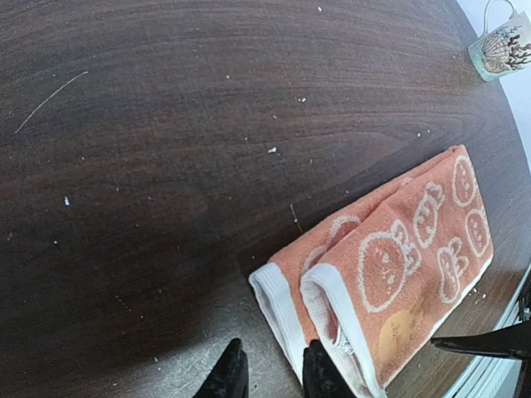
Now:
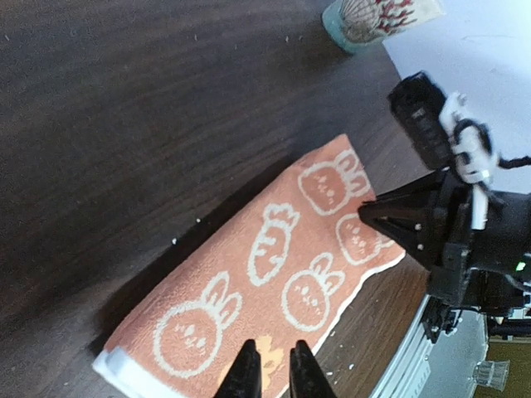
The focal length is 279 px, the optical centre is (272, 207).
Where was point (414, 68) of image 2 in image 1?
[520, 106]
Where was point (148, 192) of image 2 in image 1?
[406, 101]
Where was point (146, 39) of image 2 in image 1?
[393, 23]
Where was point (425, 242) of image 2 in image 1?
moved
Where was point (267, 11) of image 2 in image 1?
[442, 35]
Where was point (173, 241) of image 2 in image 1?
[418, 134]
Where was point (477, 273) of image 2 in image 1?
out of view
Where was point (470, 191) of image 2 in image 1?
out of view
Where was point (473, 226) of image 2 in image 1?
out of view
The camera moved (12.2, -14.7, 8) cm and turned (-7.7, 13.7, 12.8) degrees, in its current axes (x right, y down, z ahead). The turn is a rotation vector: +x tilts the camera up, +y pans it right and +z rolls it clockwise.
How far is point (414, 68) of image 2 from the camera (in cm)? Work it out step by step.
In image 1: (520, 106)
Lens distortion: too large to triangulate
Depth by eye ≈ 43.4 cm
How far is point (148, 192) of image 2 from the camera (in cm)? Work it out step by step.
In image 1: (406, 101)
Lens distortion: too large to triangulate
Depth by eye ≈ 16.2 cm
